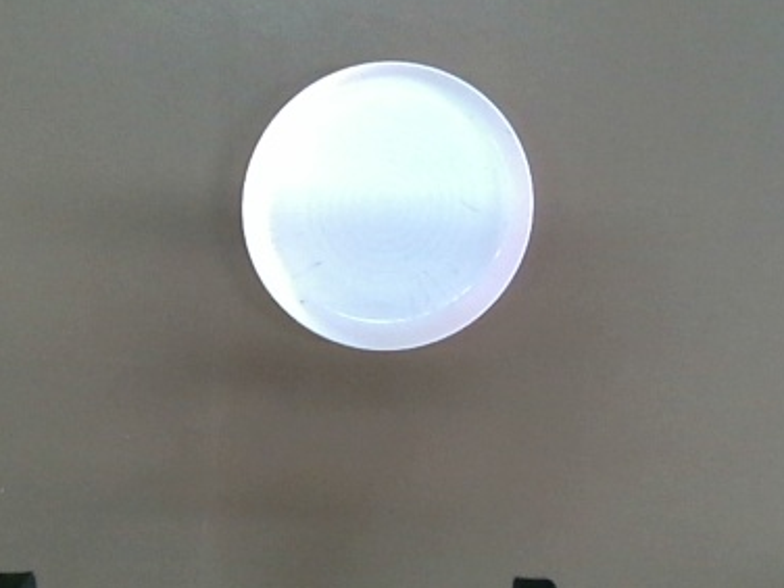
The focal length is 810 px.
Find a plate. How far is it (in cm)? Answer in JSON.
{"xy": [386, 197], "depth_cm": 51.9}
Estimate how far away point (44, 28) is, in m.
0.49
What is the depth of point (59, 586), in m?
0.60
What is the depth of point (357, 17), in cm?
49.2
